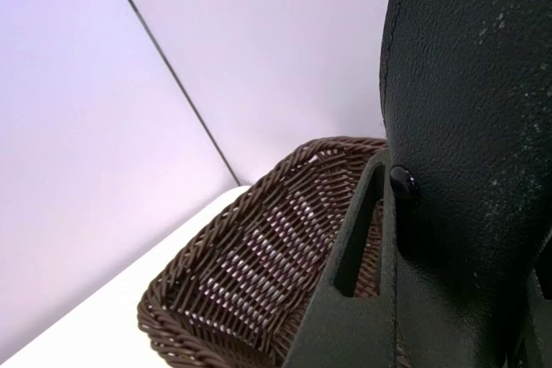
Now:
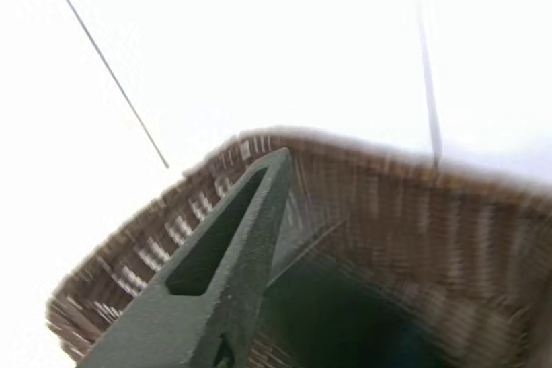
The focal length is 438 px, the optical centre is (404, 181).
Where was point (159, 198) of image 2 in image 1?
[232, 202]
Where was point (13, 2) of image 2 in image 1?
[99, 32]
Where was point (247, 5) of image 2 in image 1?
[307, 8]
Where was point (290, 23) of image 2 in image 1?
[351, 21]
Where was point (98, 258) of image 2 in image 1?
[180, 263]
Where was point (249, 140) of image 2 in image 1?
[314, 144]
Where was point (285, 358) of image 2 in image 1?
hidden
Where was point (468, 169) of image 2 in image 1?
hidden
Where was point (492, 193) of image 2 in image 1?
out of view
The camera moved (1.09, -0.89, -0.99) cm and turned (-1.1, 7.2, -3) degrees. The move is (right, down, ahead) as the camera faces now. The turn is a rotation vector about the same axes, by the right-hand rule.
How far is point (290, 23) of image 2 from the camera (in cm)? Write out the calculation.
Same point in image 1: (351, 21)
Lens distortion: small
With the camera's turn undone = (351, 21) rotated by (1.1, -7.2, 3) degrees = (302, 4)
Parallax in y = 4 − 23 = -19 px
Pixels from centre = 4 − 181 = -177 px
Depth = (focal length × move down − pixels from centre × move ahead) / parallax = (438 × (-0.89) − (-177) × (-0.99)) / (-19) = (-389.82 − 175.23) / (-19) = -565.05 / (-19) = 29.7 cm
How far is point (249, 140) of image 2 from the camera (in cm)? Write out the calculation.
Same point in image 1: (314, 144)
Lens distortion: small
With the camera's turn undone = (314, 144) rotated by (1.1, -7.2, 3) degrees = (257, 128)
Parallax in y = 128 − 140 = -12 px
Pixels from centre = 128 − 181 = -53 px
Depth = (focal length × move down − pixels from centre × move ahead) / parallax = (438 × (-0.89) − (-53) × (-0.99)) / (-12) = (-389.82 − 52.47) / (-12) = -442.29 / (-12) = 36.9 cm
